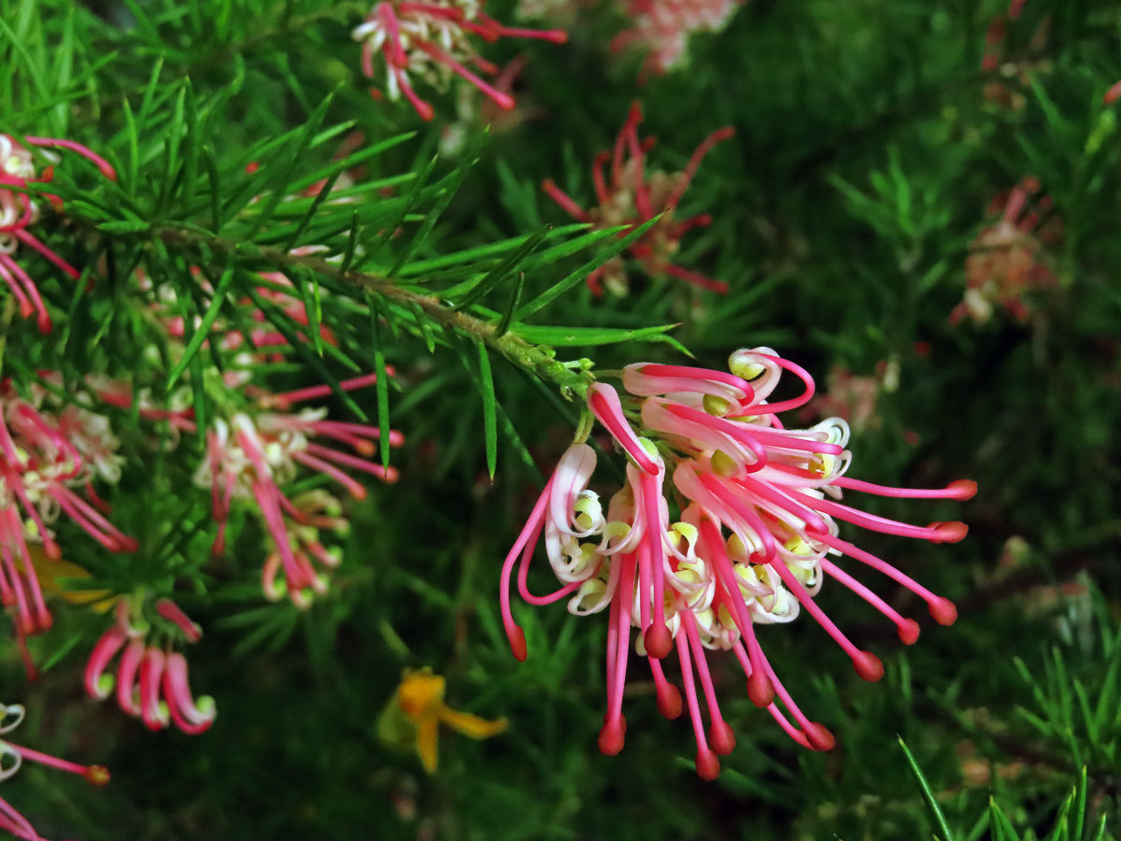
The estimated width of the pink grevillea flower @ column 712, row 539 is 5 centimeters.
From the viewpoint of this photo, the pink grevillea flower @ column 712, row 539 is 13 centimeters away.
